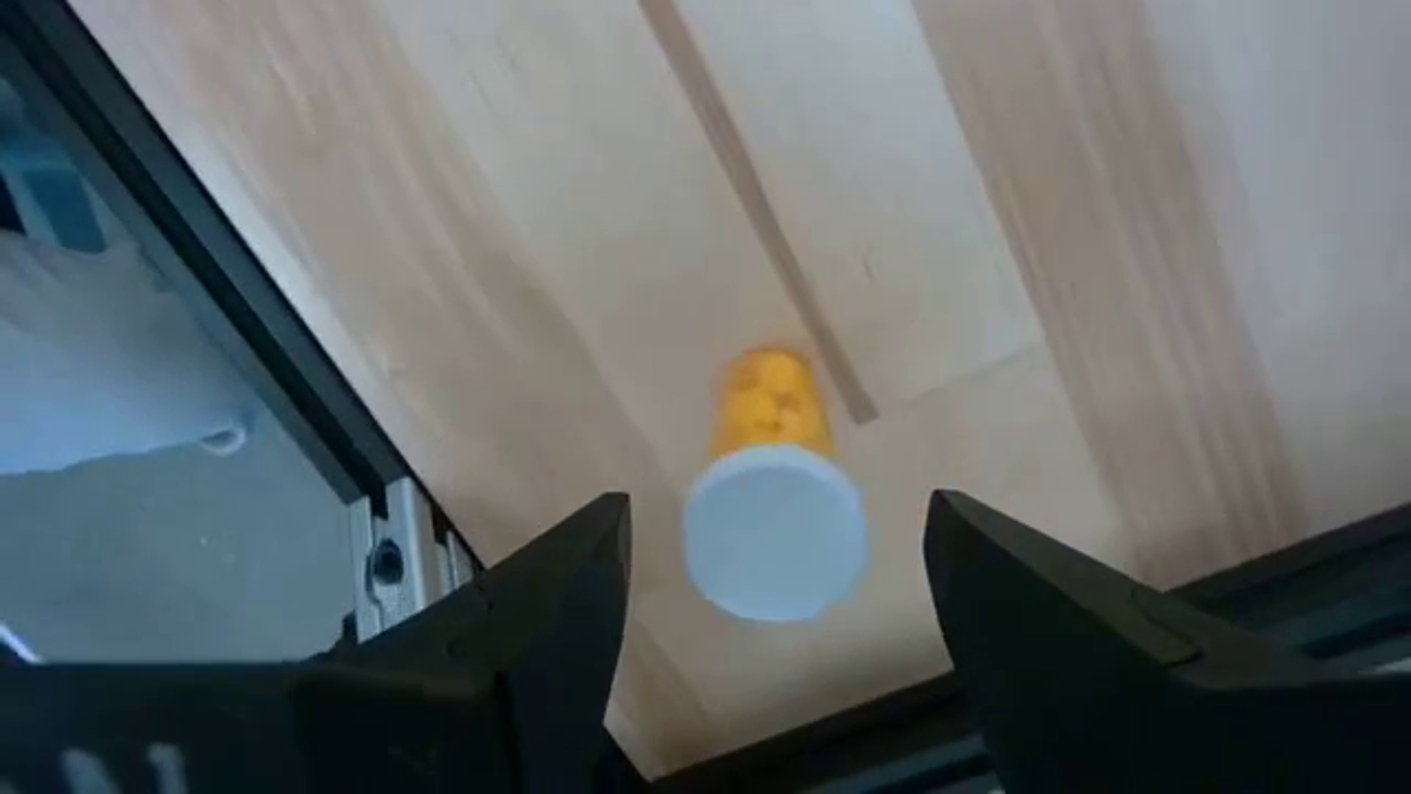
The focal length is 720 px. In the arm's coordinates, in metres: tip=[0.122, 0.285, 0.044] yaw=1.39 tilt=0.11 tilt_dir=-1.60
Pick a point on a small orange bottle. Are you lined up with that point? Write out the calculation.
Small orange bottle: pixel (770, 497)
Going straight down, the gripper lands at: (782, 521)
Offset right in the picture ≈ -0.002 m
Offset up in the picture ≈ 0.010 m
Picture right, in the arm's axes = (cos(yaw), sin(yaw)) = (cos(1.39), sin(1.39)) = (0.180, 0.984)
Picture up, in the arm's axes = (-sin(yaw), cos(yaw)) = (-0.984, 0.180)
Move = offset right × picture right + offset up × picture up = -0.002 × (0.180, 0.984) + 0.010 × (-0.984, 0.180) = (-0.010, 0.000) m
Goal = tip + move = (0.122, 0.285) + (-0.010, 0.000) = (0.112, 0.285) m
Length of the move = √((-0.010)² + 0.000²) = 0.010 m
Lined up (within 0.02 m)? 0.010 < 0.02, so yes
